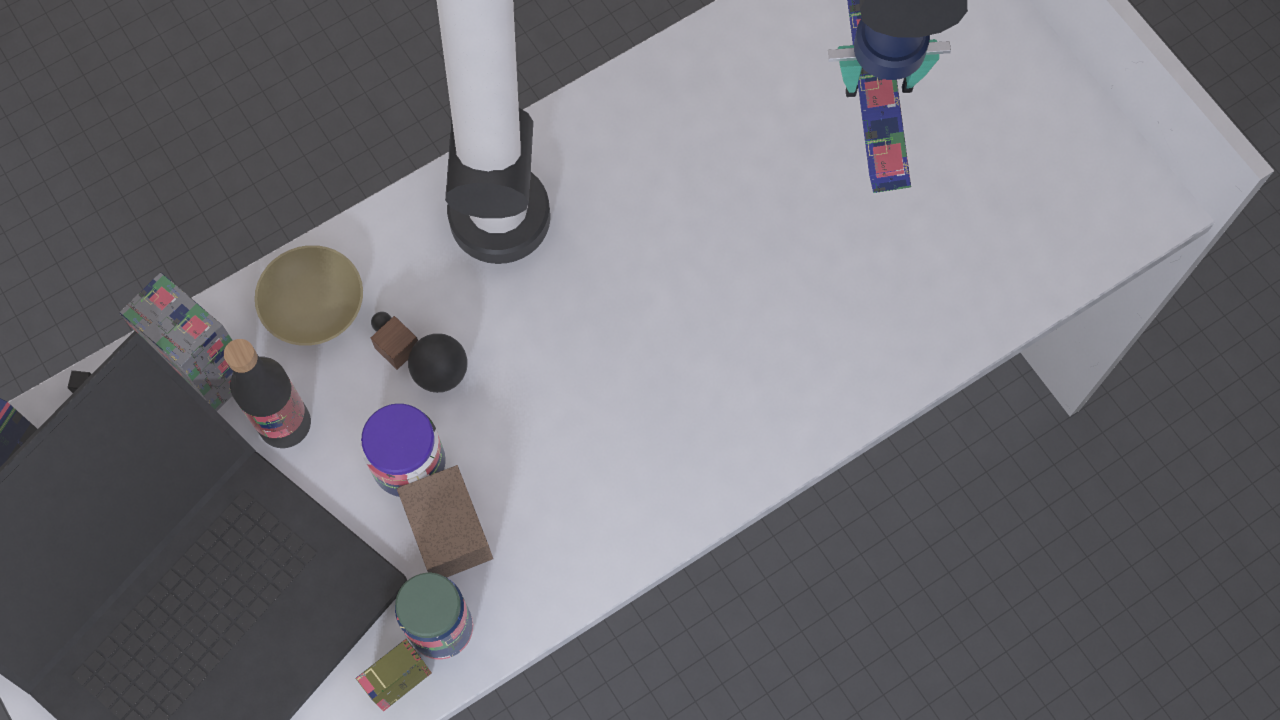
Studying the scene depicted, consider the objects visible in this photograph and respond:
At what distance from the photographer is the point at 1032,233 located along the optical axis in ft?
6.44

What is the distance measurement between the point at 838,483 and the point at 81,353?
1229 millimetres

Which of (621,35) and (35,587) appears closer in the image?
(35,587)

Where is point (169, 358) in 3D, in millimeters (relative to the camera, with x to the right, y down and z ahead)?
(-498, -2, 1762)

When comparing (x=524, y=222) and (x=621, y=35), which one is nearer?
(x=524, y=222)

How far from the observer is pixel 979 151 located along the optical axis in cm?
200.0

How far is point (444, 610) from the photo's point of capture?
1.68 metres

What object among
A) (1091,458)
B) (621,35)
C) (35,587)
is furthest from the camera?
(621,35)

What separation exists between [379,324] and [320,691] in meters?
0.41

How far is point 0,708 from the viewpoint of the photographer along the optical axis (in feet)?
8.15

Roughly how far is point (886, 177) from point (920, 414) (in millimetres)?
387

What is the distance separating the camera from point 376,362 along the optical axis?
1906mm

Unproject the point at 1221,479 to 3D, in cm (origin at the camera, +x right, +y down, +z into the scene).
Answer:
(91.3, 18.8, 261.2)

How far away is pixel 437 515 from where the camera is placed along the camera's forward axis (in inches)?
70.02

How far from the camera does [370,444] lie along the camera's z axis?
1.77 meters

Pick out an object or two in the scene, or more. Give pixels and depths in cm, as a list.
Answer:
- ball [379,320]: 189.7 cm
- laptop [170,561]: 181.4 cm

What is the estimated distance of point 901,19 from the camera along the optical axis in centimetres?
142.4

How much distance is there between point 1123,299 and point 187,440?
1.26 metres
